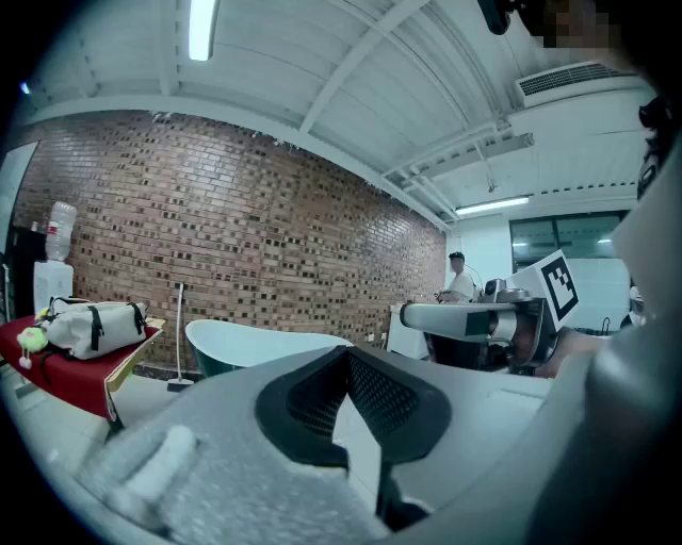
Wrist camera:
What's the range from the camera to the spot at (298, 195)? (Unit: metres)
It's about 1.51 metres away.
Find the depth of the spot at (209, 276). (Unit: metres)
The camera is 1.09 metres from the spot at (209, 276).
From the camera's point of view, is the spot at (408, 234) or the spot at (328, 176) farther away?
My answer is the spot at (408, 234).
